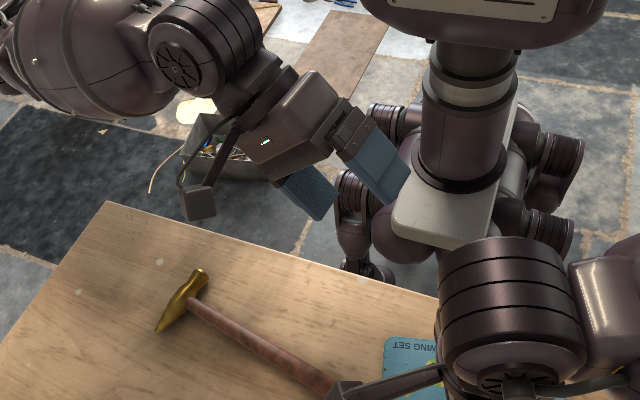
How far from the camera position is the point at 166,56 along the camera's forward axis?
1.168 feet

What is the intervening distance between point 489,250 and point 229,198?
1.62 meters

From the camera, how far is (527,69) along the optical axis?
198.7 centimetres

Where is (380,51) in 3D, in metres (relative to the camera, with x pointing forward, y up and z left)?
(2.175, 0.665, -0.271)

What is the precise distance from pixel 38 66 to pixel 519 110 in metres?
1.02

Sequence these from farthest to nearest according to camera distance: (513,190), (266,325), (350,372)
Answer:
(513,190) > (266,325) > (350,372)

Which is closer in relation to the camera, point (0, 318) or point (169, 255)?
point (169, 255)

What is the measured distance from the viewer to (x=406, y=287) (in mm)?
1521

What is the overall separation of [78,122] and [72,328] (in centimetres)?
182.0

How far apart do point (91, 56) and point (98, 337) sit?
37.2 centimetres

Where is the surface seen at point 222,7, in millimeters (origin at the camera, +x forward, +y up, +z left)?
(354, 141, 71)

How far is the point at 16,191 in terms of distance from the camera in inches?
78.35

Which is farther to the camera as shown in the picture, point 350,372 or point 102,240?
point 102,240

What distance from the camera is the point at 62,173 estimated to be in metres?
2.01

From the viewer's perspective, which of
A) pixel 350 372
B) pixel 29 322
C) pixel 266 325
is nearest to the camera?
pixel 350 372

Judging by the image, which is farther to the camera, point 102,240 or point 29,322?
point 102,240

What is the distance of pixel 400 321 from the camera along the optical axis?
0.56m

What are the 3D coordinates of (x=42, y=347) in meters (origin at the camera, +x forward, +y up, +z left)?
(0.605, -0.184, 0.346)

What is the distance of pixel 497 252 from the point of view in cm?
25.8

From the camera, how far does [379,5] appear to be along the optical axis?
0.64 m

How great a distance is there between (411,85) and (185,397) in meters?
1.72

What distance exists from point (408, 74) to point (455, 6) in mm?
1519

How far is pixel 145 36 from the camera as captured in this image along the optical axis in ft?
1.22
